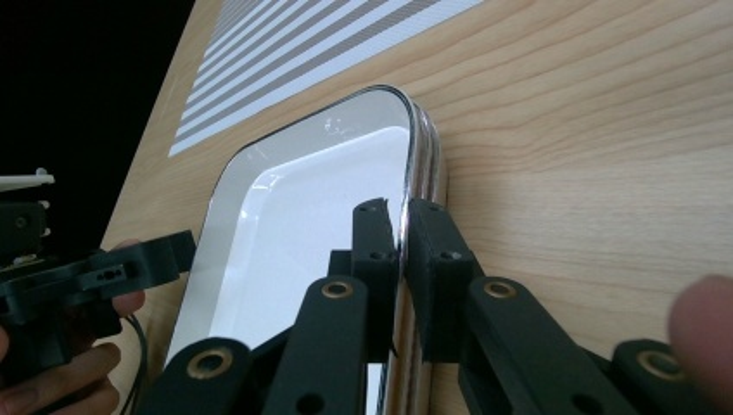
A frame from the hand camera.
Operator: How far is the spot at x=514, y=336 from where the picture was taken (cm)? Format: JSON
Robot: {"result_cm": 5.7}
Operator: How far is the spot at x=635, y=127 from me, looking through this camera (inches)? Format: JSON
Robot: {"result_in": 4.2}
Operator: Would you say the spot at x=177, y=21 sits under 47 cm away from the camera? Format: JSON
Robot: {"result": false}
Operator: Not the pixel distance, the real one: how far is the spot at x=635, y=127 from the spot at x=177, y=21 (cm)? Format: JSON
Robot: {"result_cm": 79.3}
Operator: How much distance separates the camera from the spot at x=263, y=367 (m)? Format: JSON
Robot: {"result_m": 0.060}
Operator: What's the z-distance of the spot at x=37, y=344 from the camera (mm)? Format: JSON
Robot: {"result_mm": 194}
